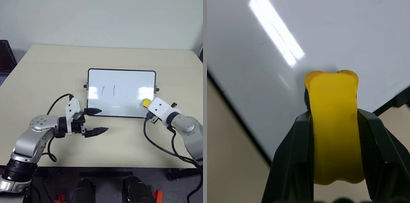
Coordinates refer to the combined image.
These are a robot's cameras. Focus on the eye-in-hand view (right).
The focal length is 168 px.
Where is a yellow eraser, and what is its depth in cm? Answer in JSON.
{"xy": [334, 131], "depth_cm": 8.7}
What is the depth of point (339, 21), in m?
0.119
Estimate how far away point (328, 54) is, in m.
0.117
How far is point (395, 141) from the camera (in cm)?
6.9
